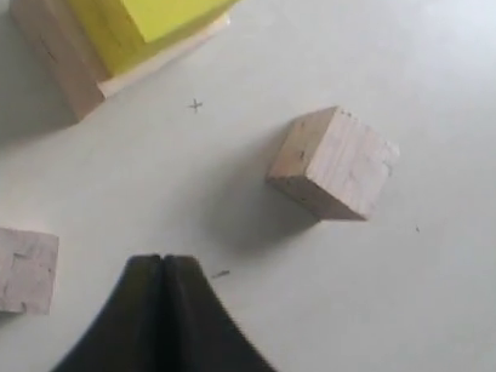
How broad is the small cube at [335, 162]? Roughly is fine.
6 cm
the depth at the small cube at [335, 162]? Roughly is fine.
35 cm
